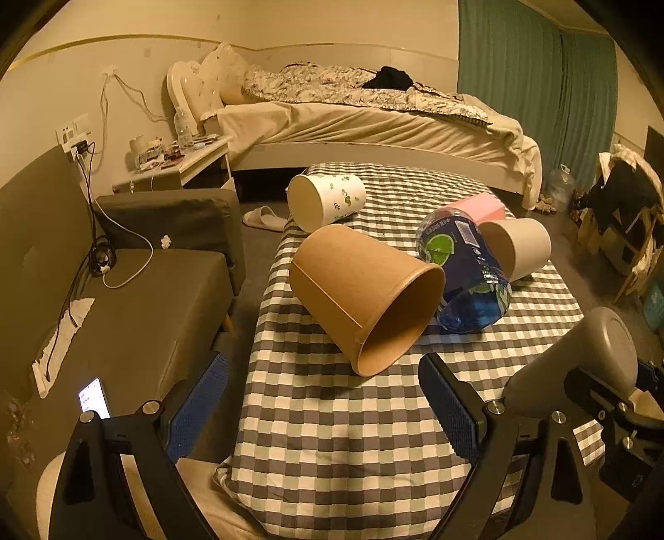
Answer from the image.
Of the spot at (148, 171) and the spot at (309, 90), which has the smaller depth? Answer: The spot at (148, 171) is in front.
What's the camera depth reading for the spot at (212, 214)? Answer: I'd estimate 588 mm.
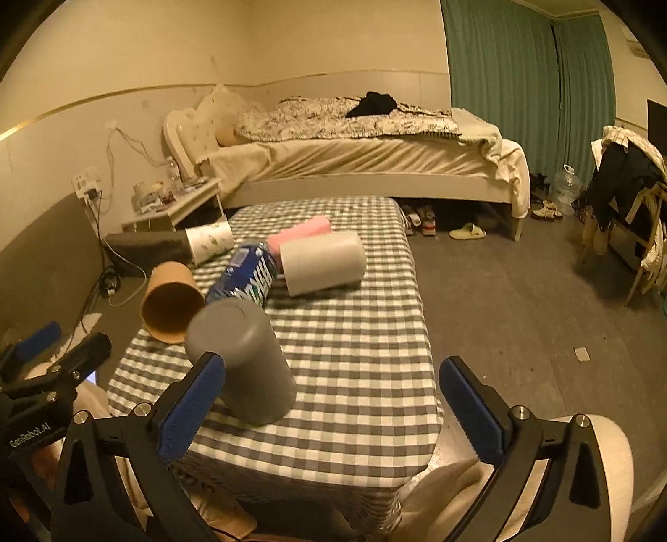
Of the spot at (225, 301) and the spot at (163, 214), which has the smaller depth? Answer: The spot at (225, 301) is in front.
What's the camera depth reading for the spot at (169, 138)? Answer: I'd estimate 1148 mm.
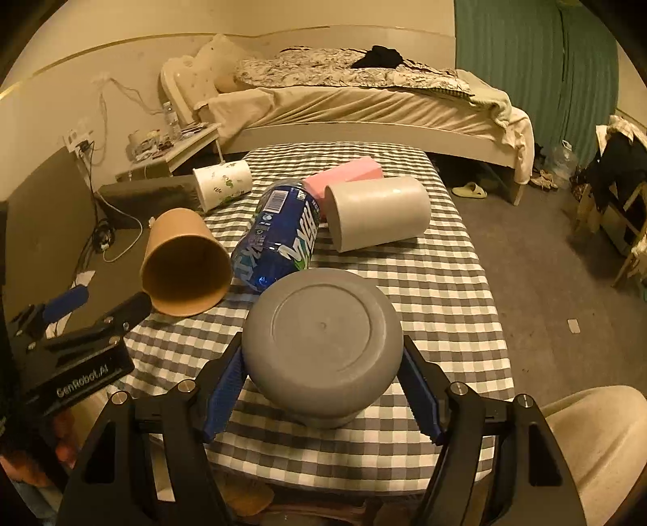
Of the spot at (317, 196) and the spot at (276, 87), which has the smaller depth? Answer: The spot at (317, 196) is in front.
What's the camera depth reading for the spot at (509, 353)? Answer: I'd estimate 628 mm.
